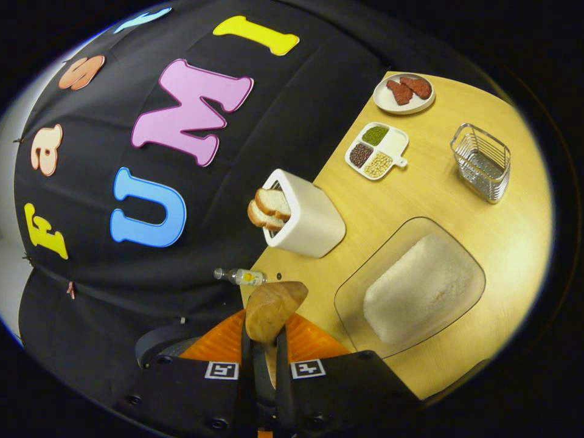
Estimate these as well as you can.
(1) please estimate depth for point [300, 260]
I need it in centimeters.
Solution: The camera sees point [300, 260] at a depth of 57.2 cm.
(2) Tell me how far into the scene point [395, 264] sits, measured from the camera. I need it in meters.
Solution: The range from the camera to point [395, 264] is 0.302 m.
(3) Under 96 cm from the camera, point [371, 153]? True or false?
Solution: true
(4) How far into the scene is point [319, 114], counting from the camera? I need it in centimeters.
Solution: Seen from the camera, point [319, 114] lies at a depth of 59.8 cm.
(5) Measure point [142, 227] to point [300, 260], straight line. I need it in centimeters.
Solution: Straight-line distance, point [142, 227] to point [300, 260]: 56.7 cm.
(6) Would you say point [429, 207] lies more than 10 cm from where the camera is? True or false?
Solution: true
